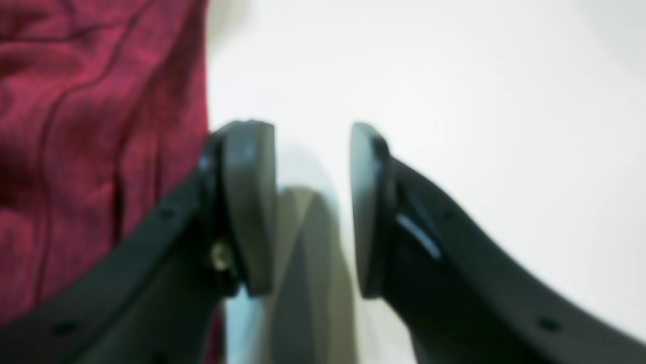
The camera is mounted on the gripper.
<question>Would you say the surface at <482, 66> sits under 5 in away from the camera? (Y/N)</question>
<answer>N</answer>
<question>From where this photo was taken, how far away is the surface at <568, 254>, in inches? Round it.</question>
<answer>5 in</answer>
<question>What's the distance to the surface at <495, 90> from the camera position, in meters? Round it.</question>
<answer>0.15 m</answer>
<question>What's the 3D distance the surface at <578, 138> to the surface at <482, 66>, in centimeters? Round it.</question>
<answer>4 cm</answer>
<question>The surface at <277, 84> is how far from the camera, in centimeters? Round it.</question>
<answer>15 cm</answer>
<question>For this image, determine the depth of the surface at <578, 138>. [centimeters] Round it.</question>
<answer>15 cm</answer>
